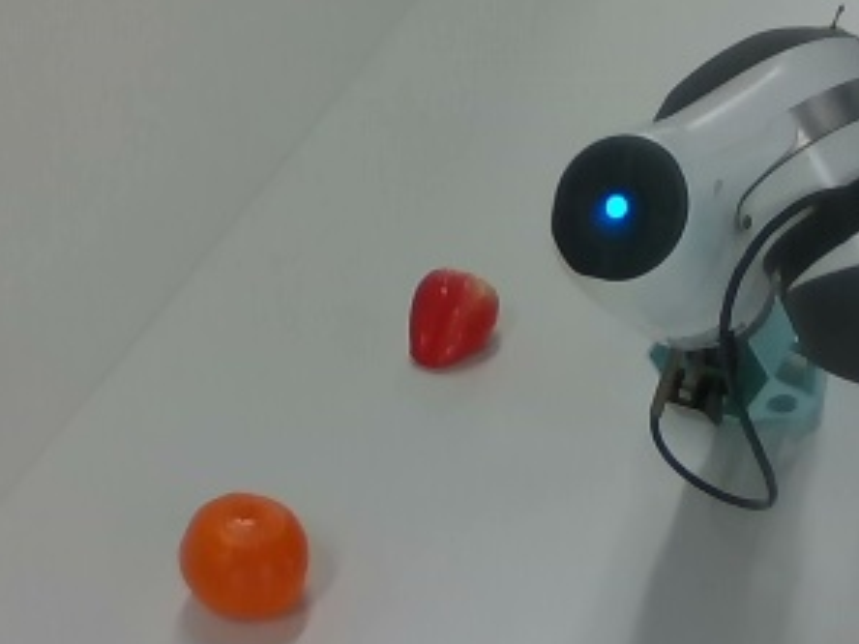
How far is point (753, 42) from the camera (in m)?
0.85
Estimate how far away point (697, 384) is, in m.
1.04
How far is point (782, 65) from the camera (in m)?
0.83
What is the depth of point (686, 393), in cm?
104.3
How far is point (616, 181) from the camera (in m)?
0.81
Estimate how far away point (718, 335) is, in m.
0.94
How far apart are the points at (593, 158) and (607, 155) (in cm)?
0.8
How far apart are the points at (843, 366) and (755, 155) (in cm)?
10.7
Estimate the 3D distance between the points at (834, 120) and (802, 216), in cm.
4.6
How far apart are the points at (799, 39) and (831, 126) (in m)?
0.05
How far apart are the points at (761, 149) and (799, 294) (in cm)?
7.1
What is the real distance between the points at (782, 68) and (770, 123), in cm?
3.0
